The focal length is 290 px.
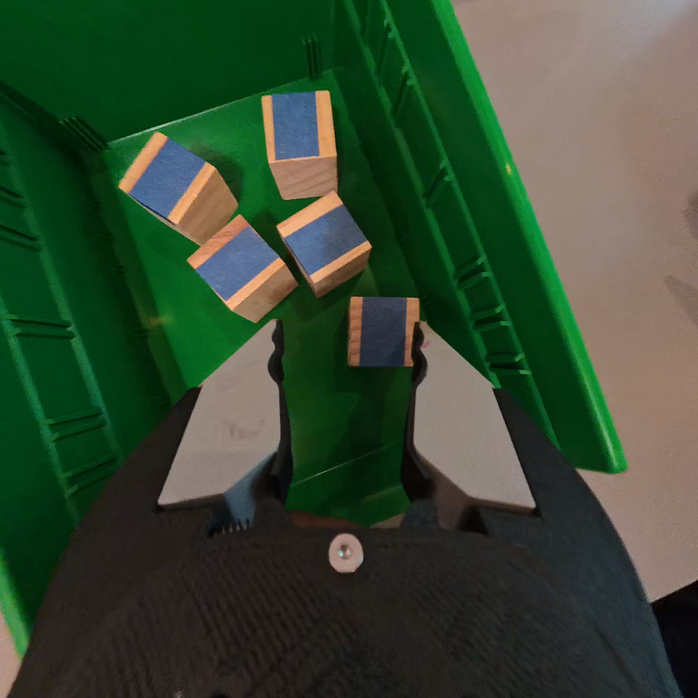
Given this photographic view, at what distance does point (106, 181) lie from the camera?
0.198 metres

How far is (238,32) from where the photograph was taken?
0.167 metres

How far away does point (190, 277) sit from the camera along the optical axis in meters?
0.199

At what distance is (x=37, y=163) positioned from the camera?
0.531 feet

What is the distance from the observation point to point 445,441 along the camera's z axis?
74 mm

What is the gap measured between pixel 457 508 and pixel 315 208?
15.6 centimetres

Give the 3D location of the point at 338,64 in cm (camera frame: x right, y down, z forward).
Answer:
(-0.7, -18.7, 19.2)

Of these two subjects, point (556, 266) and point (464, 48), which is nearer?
point (464, 48)

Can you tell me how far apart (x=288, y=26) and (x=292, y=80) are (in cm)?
3.0

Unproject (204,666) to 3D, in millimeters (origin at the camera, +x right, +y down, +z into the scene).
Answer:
(-19, 42, 38)

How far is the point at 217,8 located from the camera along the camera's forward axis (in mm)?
154

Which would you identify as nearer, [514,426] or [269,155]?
[514,426]

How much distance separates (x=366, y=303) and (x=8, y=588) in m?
0.171

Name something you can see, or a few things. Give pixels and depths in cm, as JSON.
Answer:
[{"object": "green bin", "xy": [113, 340], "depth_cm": 16.9}]

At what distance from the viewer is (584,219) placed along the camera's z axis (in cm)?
21.3

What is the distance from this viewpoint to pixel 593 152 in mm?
214

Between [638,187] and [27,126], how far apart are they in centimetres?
39.5

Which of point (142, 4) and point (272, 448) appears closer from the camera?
point (272, 448)
